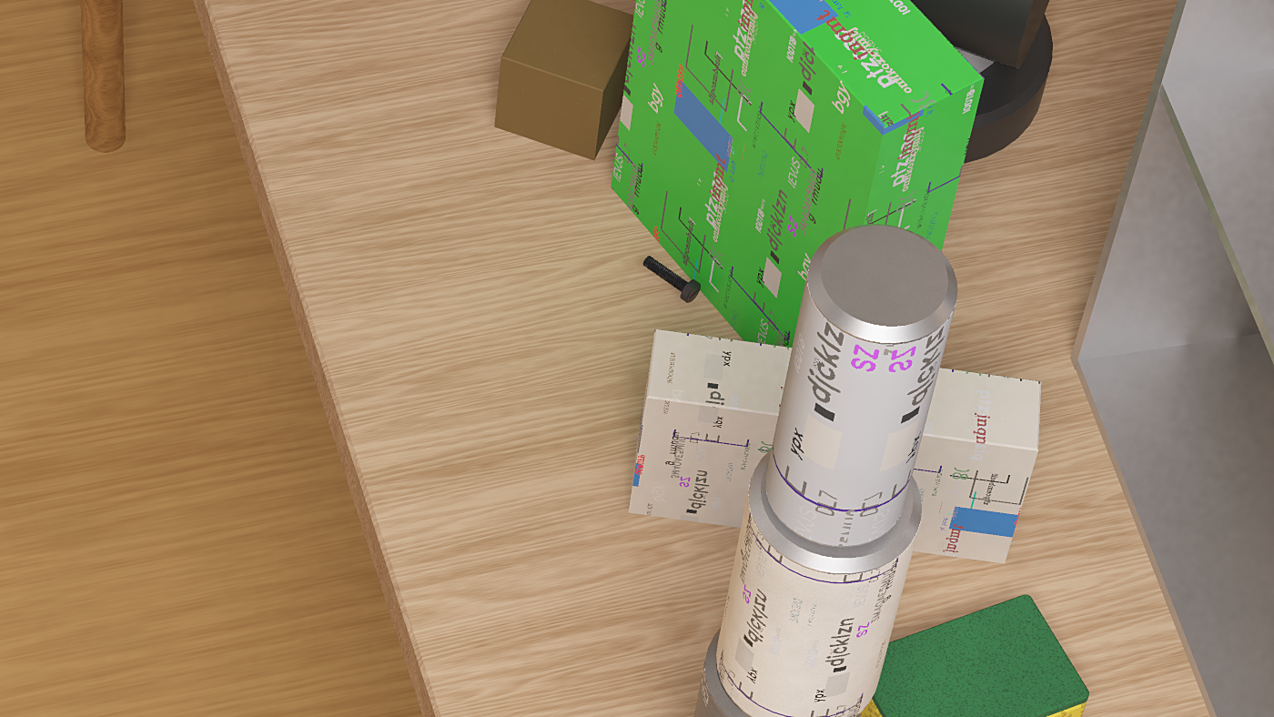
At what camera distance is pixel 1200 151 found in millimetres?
1667

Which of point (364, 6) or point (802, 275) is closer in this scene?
point (802, 275)

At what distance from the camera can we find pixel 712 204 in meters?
1.812

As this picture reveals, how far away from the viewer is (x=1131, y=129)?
1952mm

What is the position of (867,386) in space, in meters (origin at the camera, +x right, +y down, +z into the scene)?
(0.081, 0.010, 1.355)

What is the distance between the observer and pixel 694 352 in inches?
67.94

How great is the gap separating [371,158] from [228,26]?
4.34 inches

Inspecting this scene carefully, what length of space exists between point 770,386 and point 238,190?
1.031 meters

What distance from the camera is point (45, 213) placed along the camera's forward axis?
8.715 ft

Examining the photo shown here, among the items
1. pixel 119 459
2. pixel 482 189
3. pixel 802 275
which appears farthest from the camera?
pixel 119 459

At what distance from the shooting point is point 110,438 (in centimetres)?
254.8

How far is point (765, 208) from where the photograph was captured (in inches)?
69.65

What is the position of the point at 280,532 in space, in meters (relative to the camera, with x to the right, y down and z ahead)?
(-0.232, 0.114, 2.515)

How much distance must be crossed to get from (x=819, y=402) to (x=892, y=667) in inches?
14.24

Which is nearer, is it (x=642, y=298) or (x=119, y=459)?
(x=642, y=298)

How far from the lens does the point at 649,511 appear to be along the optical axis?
1778mm

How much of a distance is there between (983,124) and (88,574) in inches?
32.35
